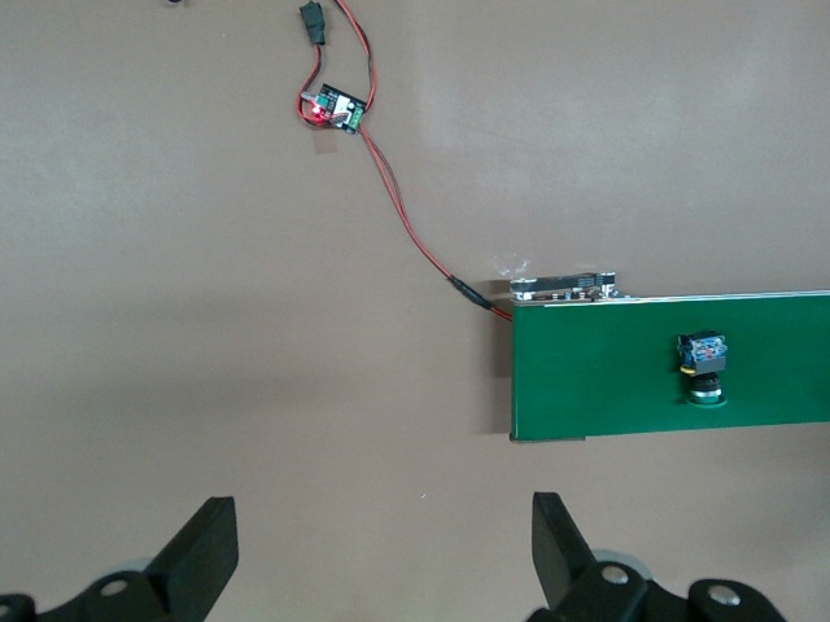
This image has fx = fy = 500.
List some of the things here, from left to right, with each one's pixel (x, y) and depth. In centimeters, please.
1. small green circuit board: [345, 112], 52.3 cm
2. green board: [581, 369], 53.5 cm

